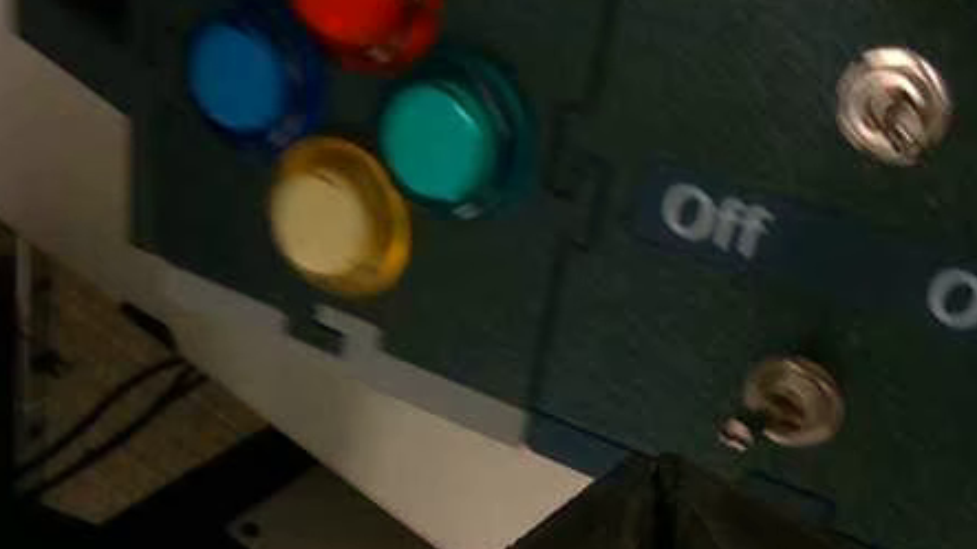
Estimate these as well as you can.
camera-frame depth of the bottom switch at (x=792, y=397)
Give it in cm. Its depth is about 16.8 centimeters.
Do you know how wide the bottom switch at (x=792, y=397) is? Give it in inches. Somewhere near 0.7 inches.
